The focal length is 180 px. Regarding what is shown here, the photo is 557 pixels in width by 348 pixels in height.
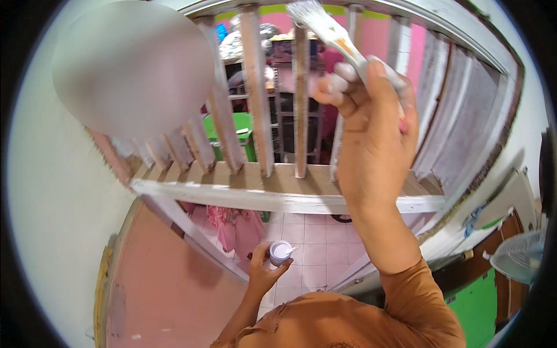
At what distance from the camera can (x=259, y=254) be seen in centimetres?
41.2

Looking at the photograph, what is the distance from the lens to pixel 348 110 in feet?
0.50

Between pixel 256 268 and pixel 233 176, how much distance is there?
23.3 centimetres

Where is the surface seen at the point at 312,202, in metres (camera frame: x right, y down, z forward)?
(0.054, 0.053, 0.315)

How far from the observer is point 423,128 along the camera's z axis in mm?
216

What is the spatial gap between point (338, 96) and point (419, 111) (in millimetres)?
197

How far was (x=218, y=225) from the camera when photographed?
1.22 m

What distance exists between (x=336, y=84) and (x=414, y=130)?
0.254 feet

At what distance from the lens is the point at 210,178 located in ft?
1.17

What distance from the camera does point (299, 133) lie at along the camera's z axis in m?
0.27

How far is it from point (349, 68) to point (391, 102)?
4.5cm

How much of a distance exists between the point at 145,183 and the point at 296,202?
1.287 ft

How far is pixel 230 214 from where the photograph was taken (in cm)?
120.3

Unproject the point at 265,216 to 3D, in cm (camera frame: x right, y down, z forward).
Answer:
(-22.3, 58.4, 235.9)

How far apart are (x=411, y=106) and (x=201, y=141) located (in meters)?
0.34

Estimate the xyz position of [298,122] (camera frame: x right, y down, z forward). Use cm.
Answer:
(2.3, -7.5, 25.5)

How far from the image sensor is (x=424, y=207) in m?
0.28

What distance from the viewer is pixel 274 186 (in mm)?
331
